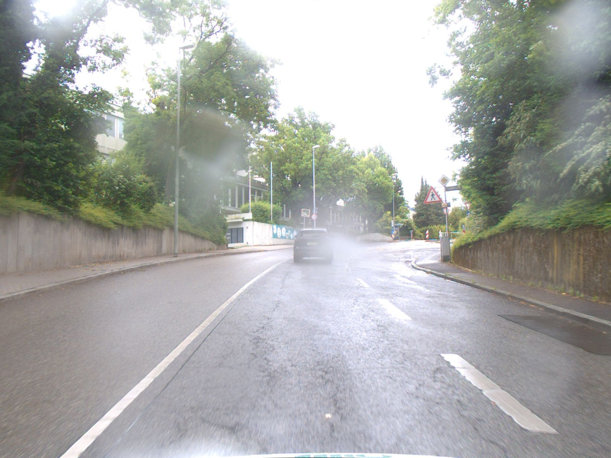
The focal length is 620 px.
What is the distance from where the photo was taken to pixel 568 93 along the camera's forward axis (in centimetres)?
1368

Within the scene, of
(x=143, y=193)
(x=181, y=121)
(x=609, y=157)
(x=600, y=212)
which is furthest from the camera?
(x=181, y=121)

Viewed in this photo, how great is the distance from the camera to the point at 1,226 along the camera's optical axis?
1691 centimetres

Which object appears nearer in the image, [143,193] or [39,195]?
[39,195]

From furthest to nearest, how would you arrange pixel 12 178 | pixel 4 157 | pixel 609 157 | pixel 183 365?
pixel 12 178
pixel 4 157
pixel 609 157
pixel 183 365

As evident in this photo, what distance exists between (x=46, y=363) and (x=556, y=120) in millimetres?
11977

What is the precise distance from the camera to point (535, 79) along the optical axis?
1534 centimetres

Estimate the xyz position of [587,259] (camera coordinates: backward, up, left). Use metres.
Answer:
(-13.54, -0.63, -6.22)

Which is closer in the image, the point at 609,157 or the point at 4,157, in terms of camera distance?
the point at 609,157

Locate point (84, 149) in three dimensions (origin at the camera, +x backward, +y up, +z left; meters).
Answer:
(-22.02, 2.71, 7.85)

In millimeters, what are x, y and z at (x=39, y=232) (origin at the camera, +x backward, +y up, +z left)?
(-19386, -107, 8325)

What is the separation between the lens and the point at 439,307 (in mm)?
12243

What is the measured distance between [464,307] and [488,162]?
9.53m

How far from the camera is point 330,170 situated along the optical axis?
71104 mm

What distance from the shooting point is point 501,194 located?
66.3 ft

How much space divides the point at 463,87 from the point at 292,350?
15947mm

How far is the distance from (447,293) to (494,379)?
30.0 feet

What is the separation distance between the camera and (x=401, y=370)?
6882mm

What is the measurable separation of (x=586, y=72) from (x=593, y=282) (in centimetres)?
452

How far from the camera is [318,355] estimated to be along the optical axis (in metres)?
7.55

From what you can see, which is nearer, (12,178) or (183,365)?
(183,365)

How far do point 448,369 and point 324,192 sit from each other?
6360 centimetres

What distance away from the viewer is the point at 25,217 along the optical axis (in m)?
18.3
